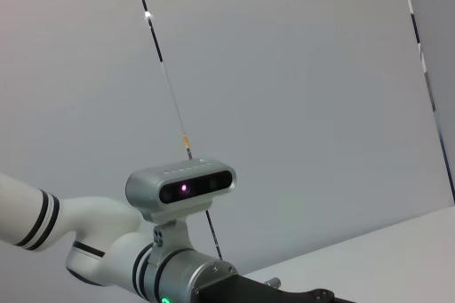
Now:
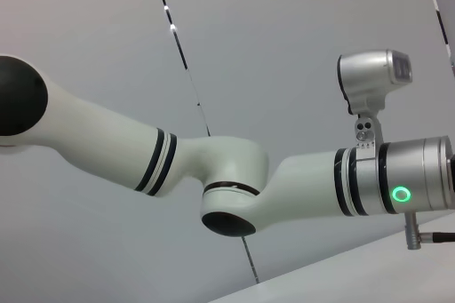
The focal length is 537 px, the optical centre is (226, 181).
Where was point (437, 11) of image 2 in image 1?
[412, 13]
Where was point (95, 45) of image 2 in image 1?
[68, 34]
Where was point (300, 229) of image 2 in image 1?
[270, 226]
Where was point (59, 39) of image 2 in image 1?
[31, 26]
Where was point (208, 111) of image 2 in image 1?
[182, 105]
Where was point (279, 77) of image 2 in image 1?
[254, 74]
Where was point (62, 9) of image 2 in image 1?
out of view
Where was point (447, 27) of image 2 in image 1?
[421, 30]
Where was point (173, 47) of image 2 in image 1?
[148, 39]
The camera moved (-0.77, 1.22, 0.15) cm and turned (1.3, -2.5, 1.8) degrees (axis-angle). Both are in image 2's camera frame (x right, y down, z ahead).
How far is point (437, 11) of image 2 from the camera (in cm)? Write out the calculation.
Match in image 1: (412, 13)
Lens distortion: small
Without the rotation = (412, 13) rotated by (-1.3, 2.5, -1.8) degrees = (432, 18)
Disparity in y = 18 - 11 = 7 px, too small to triangulate
Estimated depth ~ 84.5 cm
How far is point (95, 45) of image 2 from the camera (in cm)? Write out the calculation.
Match in image 1: (68, 34)
Lens distortion: small
Without the rotation = (68, 34) rotated by (-1.3, 2.5, -1.8) degrees = (90, 53)
Disparity in y = 53 - 45 = 8 px, too small to triangulate
Estimated depth ~ 80.3 cm
